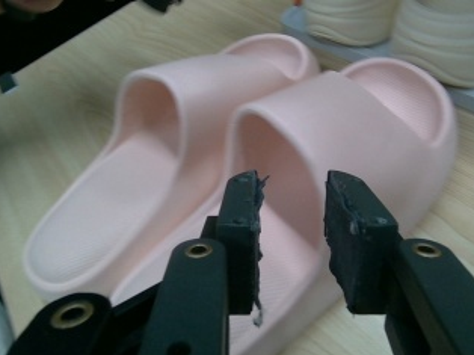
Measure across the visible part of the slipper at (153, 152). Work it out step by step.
Actual size ≈ 24.2 cm
Opposite edges: (36, 289), (256, 34)
Size in pixels = sqrt((256 - 36)^2 + (289 - 34)^2) = 337 px
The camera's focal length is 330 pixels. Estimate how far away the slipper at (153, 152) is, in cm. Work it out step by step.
Depth = focal length * actual size / size in pixels = 330 * 24.2 / 337 = 23.7 cm
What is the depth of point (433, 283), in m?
0.061
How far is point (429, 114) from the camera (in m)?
0.201
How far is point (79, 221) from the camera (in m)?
0.211
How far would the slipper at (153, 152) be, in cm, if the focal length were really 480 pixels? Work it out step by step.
Depth = focal length * actual size / size in pixels = 480 * 24.2 / 337 = 34.5 cm
